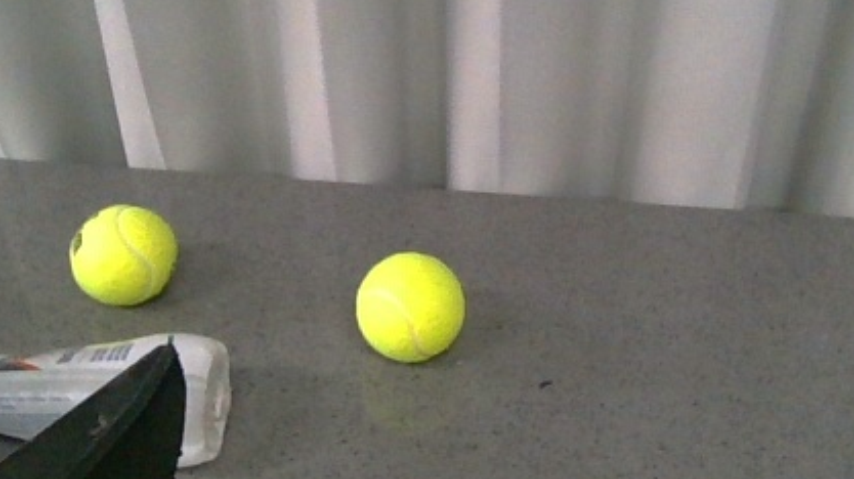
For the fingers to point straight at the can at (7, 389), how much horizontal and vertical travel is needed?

0.226 meters left, 0.215 meters down

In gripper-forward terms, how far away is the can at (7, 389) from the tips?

0.220 meters

